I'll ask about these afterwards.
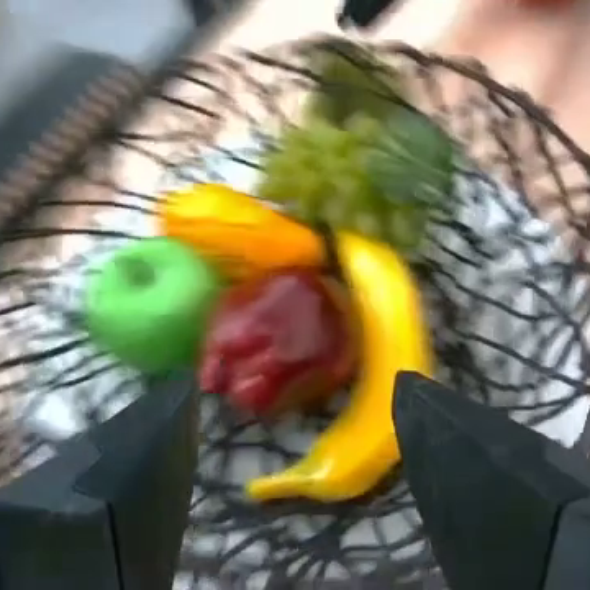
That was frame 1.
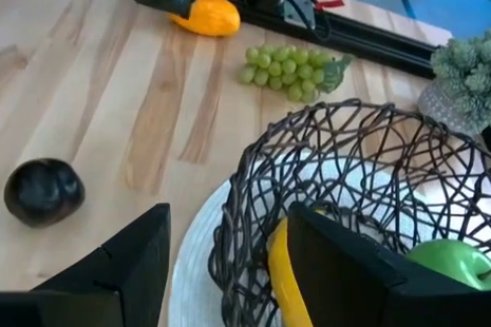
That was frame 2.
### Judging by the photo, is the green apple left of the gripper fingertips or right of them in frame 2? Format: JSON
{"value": "right"}

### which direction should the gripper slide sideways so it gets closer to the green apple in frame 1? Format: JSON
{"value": "left"}

